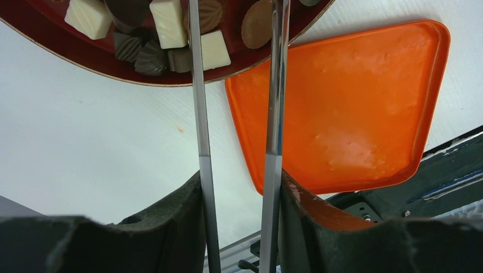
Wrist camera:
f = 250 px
Input: If the robot grabbed at the view's centre and missed the orange lid, which way should the next attempt move, left or right?
(1) left (2) right
Output: 2
Input: Should a planner that only sees the left half of the picture be able to grasp the orange lid?
(1) yes (2) no
Output: 2
